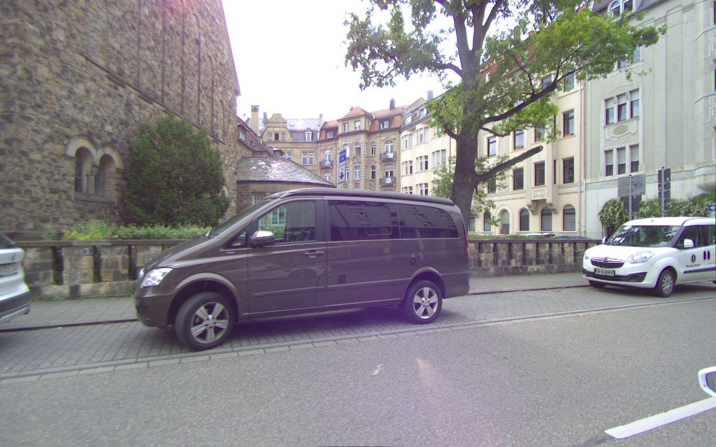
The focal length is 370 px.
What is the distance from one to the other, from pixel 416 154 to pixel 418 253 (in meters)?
44.4

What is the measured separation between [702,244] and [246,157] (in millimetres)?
30655

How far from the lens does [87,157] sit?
12188 mm

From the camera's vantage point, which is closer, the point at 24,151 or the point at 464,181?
the point at 24,151

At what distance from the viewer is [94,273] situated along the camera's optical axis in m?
7.38

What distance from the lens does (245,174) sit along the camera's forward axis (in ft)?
95.0

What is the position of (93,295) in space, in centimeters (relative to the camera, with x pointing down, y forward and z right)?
(131, 715, -520)

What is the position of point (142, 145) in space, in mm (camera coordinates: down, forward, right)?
(-2740, 12989, -7726)

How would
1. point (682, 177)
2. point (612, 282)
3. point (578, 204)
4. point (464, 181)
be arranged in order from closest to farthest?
1. point (612, 282)
2. point (464, 181)
3. point (682, 177)
4. point (578, 204)

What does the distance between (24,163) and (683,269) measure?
17.0 metres

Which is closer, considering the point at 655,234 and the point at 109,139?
the point at 655,234

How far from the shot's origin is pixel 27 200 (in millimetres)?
9964

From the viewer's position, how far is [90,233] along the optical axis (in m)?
8.39

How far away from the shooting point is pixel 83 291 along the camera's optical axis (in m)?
7.11

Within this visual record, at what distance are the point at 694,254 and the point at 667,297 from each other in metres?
1.82

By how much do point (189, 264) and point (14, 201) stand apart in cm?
880

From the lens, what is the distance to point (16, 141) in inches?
376

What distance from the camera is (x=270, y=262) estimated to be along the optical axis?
4.70 m

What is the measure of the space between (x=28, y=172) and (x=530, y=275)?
14361 millimetres

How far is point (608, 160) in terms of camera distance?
26.7m

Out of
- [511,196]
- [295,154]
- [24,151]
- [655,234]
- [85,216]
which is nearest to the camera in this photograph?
[24,151]

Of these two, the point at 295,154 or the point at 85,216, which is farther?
the point at 295,154

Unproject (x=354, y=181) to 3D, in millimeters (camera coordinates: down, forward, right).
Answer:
(-6563, 56769, -1027)
